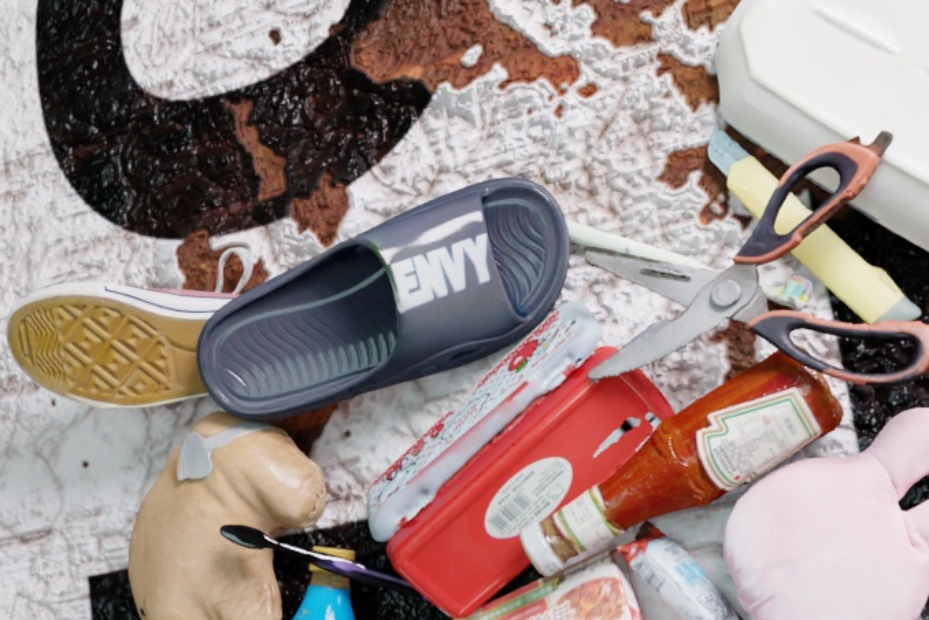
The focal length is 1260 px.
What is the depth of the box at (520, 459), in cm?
82.3
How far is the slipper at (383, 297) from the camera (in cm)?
81.8
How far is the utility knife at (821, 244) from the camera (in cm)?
77.6
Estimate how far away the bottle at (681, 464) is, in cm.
76.1
